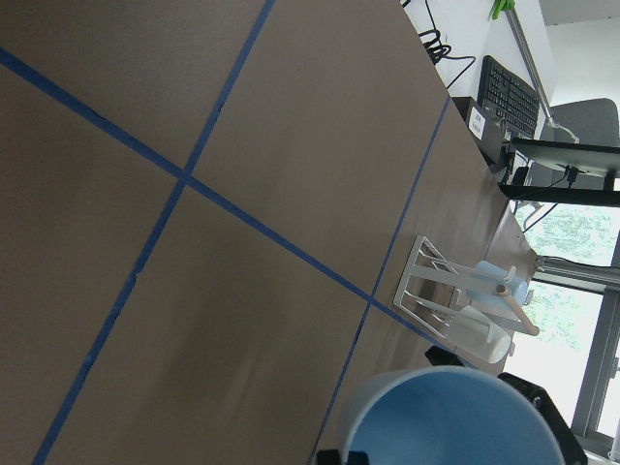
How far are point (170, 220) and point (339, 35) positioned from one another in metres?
0.33

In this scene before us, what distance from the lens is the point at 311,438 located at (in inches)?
25.92

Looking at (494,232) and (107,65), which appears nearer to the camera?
(107,65)

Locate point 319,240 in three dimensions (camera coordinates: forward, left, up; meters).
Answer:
(0.604, -0.012, -0.008)

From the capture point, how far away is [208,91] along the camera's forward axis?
1.456 feet

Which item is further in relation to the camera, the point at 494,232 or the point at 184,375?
the point at 494,232

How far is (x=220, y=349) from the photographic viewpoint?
0.51 meters

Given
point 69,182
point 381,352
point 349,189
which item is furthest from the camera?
point 381,352

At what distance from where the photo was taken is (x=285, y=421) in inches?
24.01

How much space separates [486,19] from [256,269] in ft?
3.12

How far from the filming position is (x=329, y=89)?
0.57 meters

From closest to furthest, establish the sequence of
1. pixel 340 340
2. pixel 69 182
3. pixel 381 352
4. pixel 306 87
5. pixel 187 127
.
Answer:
1. pixel 69 182
2. pixel 187 127
3. pixel 306 87
4. pixel 340 340
5. pixel 381 352

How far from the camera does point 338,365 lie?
0.68m

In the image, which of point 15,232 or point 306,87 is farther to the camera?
point 306,87

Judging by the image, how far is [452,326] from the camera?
0.77 meters

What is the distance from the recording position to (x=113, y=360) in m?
0.41

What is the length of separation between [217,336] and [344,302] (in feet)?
0.75

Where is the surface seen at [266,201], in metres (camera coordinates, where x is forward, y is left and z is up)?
(0.523, 0.051, 0.039)

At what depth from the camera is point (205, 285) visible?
0.48m

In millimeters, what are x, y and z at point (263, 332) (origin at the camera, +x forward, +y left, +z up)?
(553, 57, -120)

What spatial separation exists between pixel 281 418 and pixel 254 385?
83 millimetres

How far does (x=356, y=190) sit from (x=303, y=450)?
383 millimetres
